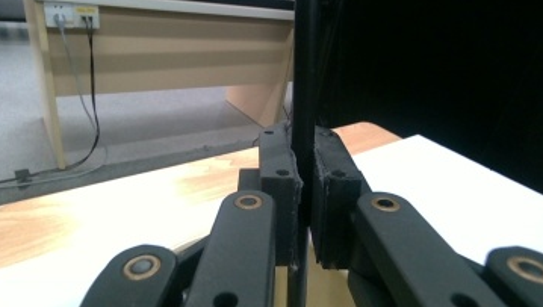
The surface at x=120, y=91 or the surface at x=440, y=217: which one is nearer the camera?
The surface at x=440, y=217
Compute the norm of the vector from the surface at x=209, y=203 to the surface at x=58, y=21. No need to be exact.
1.21 m
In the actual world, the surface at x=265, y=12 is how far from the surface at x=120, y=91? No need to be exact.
0.77 m
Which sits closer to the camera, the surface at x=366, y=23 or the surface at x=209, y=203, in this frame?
The surface at x=209, y=203
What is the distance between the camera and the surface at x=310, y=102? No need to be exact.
0.09 m
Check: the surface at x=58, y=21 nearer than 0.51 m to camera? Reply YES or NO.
NO
